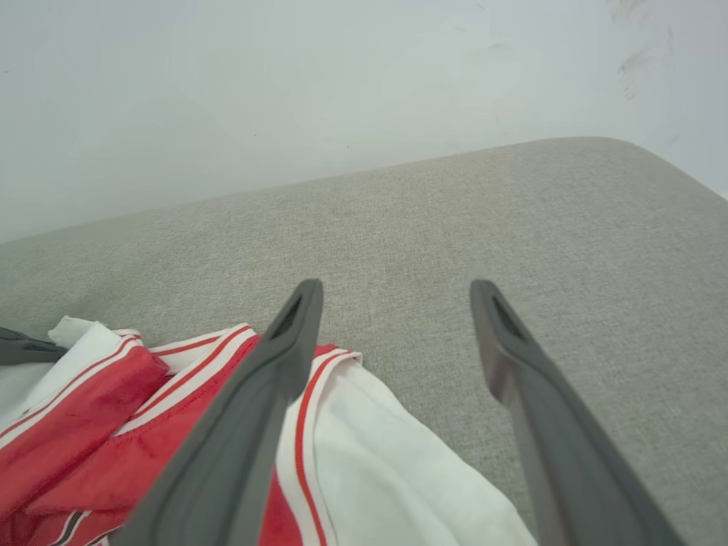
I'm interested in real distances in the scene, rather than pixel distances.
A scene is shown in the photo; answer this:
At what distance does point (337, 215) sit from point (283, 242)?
56 mm

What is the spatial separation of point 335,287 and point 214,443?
0.668 ft

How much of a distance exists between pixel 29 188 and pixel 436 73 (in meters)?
0.634

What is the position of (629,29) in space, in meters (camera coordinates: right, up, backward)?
(0.376, 0.348, -0.479)

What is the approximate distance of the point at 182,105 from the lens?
514 mm

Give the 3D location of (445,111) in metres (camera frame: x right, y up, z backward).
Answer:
(0.121, 0.241, -0.537)

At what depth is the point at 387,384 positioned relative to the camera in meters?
0.205

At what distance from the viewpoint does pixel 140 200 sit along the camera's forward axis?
0.600 metres

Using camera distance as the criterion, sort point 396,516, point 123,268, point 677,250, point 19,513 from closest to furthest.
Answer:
point 396,516 < point 19,513 < point 677,250 < point 123,268

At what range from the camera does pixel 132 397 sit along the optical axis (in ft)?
0.675

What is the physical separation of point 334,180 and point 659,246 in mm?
311

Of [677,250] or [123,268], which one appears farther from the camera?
[123,268]

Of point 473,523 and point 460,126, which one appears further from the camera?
point 460,126

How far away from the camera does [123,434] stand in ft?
0.642

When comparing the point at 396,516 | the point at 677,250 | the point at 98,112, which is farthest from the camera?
the point at 98,112

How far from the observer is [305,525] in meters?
0.149

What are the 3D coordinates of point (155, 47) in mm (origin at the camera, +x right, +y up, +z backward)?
(-262, 284, -468)

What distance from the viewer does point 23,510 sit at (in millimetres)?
175

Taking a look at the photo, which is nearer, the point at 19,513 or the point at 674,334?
the point at 19,513

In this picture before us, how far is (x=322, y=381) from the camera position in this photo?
7.04 inches

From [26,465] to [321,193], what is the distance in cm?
30.0

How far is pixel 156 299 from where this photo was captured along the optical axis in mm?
293

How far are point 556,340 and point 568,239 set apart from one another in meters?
0.099
